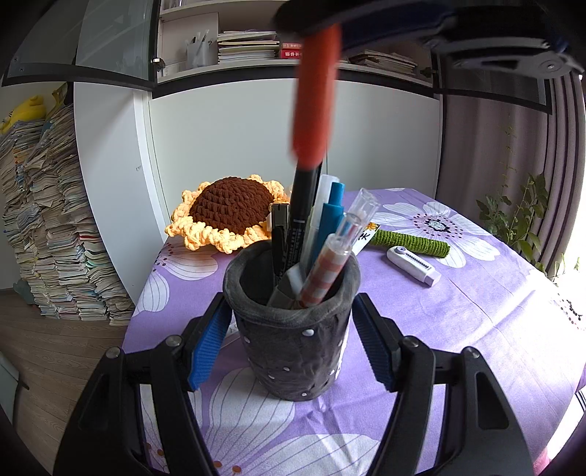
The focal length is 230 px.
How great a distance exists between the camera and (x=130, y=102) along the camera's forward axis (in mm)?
380

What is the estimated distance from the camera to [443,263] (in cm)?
25.5

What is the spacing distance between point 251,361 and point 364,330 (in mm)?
68

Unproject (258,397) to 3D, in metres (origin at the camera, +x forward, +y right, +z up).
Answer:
(0.131, -0.026, -0.114)

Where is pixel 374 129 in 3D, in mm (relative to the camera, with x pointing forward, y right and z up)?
(649, 264, 364)

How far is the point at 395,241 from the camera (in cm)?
27.9

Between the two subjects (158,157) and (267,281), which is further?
(158,157)

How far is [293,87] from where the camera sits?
534 mm

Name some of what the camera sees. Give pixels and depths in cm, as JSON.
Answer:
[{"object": "white correction-tape dispenser", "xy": [414, 266], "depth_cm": 23.6}, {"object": "orange-capped marker", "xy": [315, 95], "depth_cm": 5.7}, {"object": "grey fabric pen cup", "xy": [293, 330], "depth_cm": 8.5}, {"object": "worktop", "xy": [476, 330], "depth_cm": 15.4}, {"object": "crochet sunflower", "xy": [227, 216], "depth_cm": 28.5}]

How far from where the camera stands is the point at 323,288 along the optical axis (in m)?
0.088

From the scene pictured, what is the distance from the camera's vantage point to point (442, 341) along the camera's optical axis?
0.155 m

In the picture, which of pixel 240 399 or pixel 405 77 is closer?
pixel 240 399

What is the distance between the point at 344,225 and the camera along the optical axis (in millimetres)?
75

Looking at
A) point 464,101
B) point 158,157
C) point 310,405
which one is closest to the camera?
point 310,405

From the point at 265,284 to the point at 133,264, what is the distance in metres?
0.685

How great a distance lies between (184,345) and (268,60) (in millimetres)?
698

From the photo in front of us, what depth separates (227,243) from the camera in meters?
0.254

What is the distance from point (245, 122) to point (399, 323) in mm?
595
